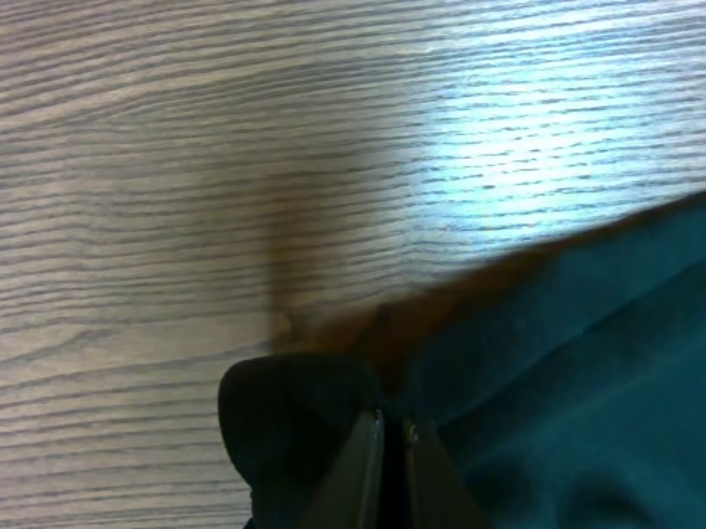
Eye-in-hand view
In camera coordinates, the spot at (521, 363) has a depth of 17.5cm.
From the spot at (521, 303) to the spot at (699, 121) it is 9.2cm.
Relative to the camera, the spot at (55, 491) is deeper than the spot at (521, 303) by 4.3cm.
